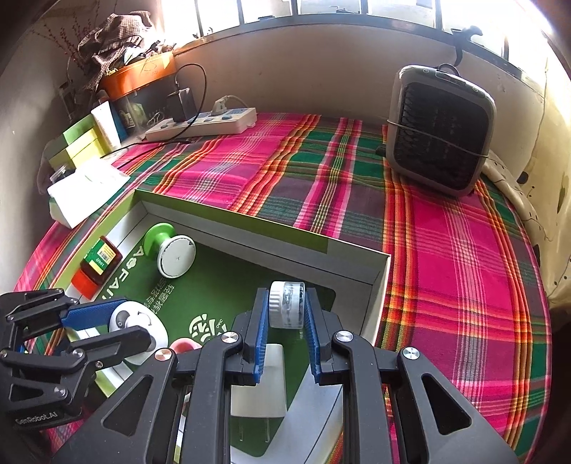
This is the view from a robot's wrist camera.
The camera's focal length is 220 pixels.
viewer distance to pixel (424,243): 0.160 metres
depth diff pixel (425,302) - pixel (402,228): -0.046 metres
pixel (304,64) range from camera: 0.337 metres
